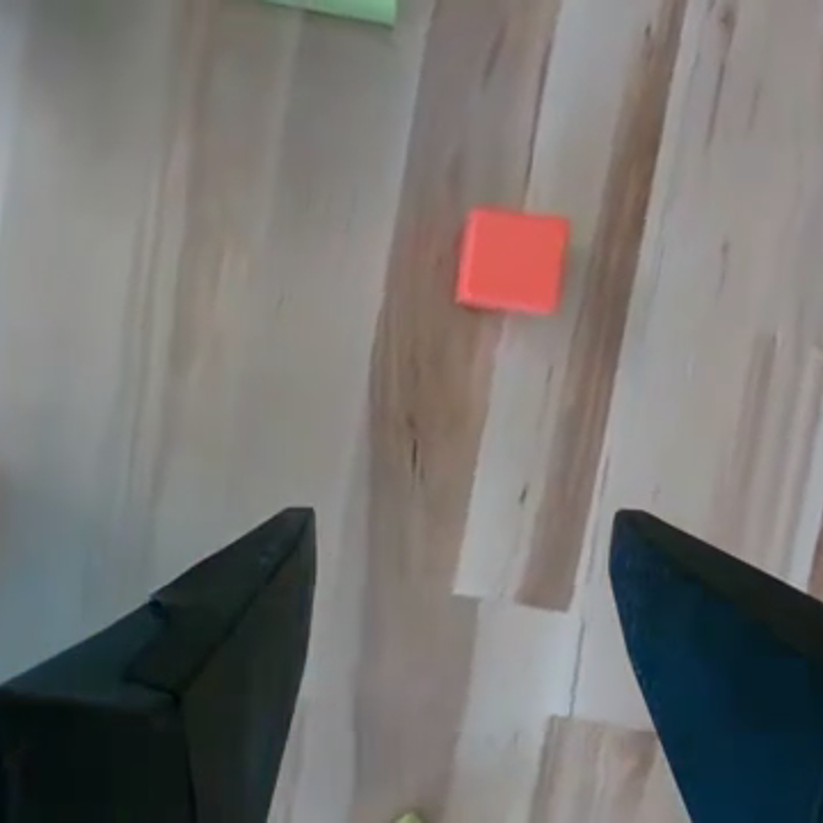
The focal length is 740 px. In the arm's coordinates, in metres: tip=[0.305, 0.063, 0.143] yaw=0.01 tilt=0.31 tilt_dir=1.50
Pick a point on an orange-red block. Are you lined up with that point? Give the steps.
Orange-red block: pixel (513, 250)
Going straight down, the gripper lands at: (428, 451)
Gap right in the image ~ 0.026 m
Gap up in the image ~ 0.067 m
Image right, in the arm's axes = (cos(yaw), sin(yaw)) = (cos(0.01), sin(0.01)) = (1.000, 0.010)
Image up, in the arm's axes = (-sin(yaw), cos(yaw)) = (-0.010, 1.000)
Move = gap right * image right + gap up * image up = 0.026 * (1.000, 0.010) + 0.067 * (-0.010, 1.000) = (0.025, 0.067) m
New position = tip + move = (0.305, 0.063) + (0.025, 0.067) = (0.330, 0.130) m
Length of the move = sqrt(0.025**2 + 0.067**2) = 0.072 m
Lined up (within 0.02 m)? 0.072 >= 0.02, so no
